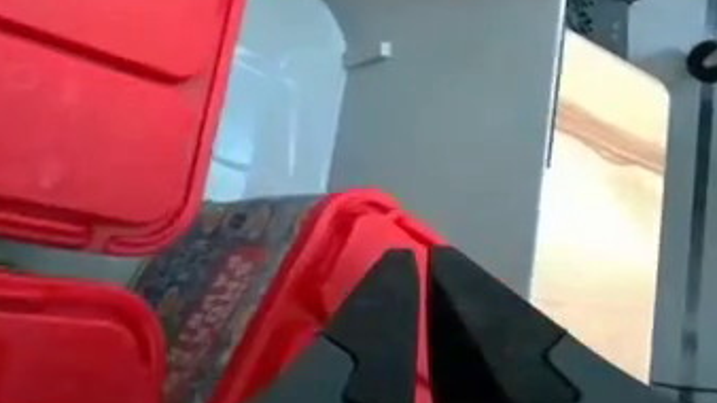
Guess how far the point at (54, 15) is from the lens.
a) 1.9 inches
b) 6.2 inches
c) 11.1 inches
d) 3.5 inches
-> d
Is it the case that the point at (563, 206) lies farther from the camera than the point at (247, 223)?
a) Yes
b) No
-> a
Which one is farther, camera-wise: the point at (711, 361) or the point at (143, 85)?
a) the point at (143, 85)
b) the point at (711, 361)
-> b
